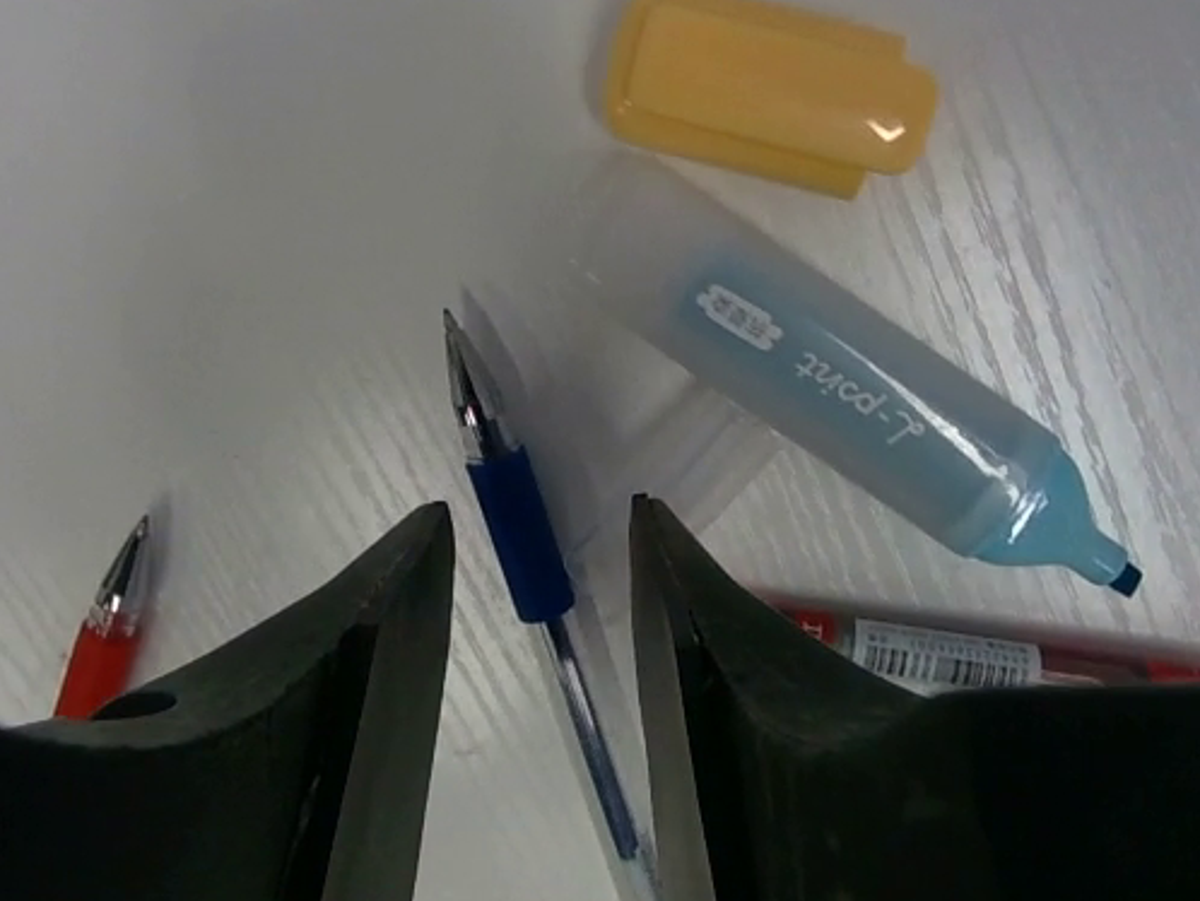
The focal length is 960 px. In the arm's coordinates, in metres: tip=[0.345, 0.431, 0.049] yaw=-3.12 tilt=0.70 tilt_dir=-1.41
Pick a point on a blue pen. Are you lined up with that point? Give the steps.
Blue pen: pixel (502, 473)
Where the gripper would land if lowered vertically: (549, 499)
Gap right in the picture ≈ -0.008 m
Gap up in the picture ≈ 0.004 m
Picture right, in the arm's axes = (cos(yaw), sin(yaw)) = (cos(-3.12), sin(-3.12)) = (-1.000, -0.022)
Picture up, in the arm's axes = (-sin(yaw), cos(yaw)) = (0.022, -1.000)
Move = gap right × picture right + gap up × picture up = -0.008 × (-1.000, -0.022) + 0.004 × (0.022, -1.000) = (0.008, -0.004) m
Goal = tip + move = (0.345, 0.431) + (0.008, -0.004) = (0.353, 0.427) m
Distance to move = √(0.008² + (-0.004)²) = 0.009 m
Lined up (within 0.02 m)? 0.009 < 0.02, so yes
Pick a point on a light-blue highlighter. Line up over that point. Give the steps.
Light-blue highlighter: pixel (738, 309)
Where the gripper would land if lowered vertically: (549, 499)
Gap right in the picture ≈ 0.030 m
Gap up in the picture ≈ 0.031 m
Picture right, in the arm's axes = (cos(yaw), sin(yaw)) = (cos(-3.12), sin(-3.12)) = (-1.000, -0.022)
Picture up, in the arm's axes = (-sin(yaw), cos(yaw)) = (0.022, -1.000)
Move = gap right × picture right + gap up × picture up = 0.030 × (-1.000, -0.022) + 0.031 × (0.022, -1.000) = (-0.029, -0.032) m
Goal = tip + move = (0.345, 0.431) + (-0.029, -0.032) = (0.316, 0.399) m
Distance to move = √((-0.029)² + (-0.032)²) = 0.043 m
Already lined up (within 0.02 m)? 0.043 ≥ 0.02, so no
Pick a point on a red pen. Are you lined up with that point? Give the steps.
Red pen: pixel (104, 646)
Where the gripper would land if lowered vertically: (549, 499)
Gap right in the picture ≈ -0.086 m
Gap up in the picture ≈ -0.032 m
Picture right, in the arm's axes = (cos(yaw), sin(yaw)) = (cos(-3.12), sin(-3.12)) = (-1.000, -0.022)
Picture up, in the arm's axes = (-sin(yaw), cos(yaw)) = (0.022, -1.000)
Move = gap right × picture right + gap up × picture up = -0.086 × (-1.000, -0.022) + (-0.032) × (0.022, -1.000) = (0.085, 0.034) m
Goal = tip + move = (0.345, 0.431) + (0.085, 0.034) = (0.430, 0.465) m
Distance to move = √(0.085² + 0.034²) = 0.092 m
Lined up (within 0.02 m)? 0.092 ≥ 0.02, so no
